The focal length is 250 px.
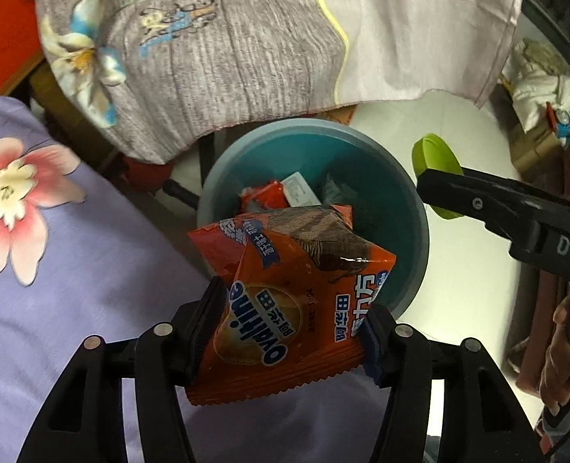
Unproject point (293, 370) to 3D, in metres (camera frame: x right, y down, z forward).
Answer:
(0.003, 0.049, 0.079)

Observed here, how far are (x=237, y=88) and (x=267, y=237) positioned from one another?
0.753 feet

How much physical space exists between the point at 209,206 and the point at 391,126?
91.0 cm

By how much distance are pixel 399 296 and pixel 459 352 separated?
0.17 m

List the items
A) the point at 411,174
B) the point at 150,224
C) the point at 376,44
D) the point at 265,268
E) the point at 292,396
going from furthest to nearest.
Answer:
the point at 411,174 → the point at 376,44 → the point at 150,224 → the point at 292,396 → the point at 265,268

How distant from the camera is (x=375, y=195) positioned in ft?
0.99

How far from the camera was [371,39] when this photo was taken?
320mm

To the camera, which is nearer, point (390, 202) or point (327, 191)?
point (390, 202)

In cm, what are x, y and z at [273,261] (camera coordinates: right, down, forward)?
(-0.3, 0.9, 7.5)

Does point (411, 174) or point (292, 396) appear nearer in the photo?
point (292, 396)

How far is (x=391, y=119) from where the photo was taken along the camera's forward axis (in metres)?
0.88

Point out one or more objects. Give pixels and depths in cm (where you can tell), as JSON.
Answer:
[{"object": "lid", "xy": [435, 156], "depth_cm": 12.9}, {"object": "teal bin", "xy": [370, 183], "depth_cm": 29.6}, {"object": "orange Ovaltine snack packet", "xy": [288, 281], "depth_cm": 7.5}, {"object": "purple floral cloth", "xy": [64, 281]}]

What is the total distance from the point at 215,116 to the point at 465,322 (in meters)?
0.90

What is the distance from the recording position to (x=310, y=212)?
9.7 cm

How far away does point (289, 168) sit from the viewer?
0.32 m

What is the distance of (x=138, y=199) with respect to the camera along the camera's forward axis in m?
0.64

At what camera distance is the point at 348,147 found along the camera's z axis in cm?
27.6

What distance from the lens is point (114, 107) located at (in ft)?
1.05
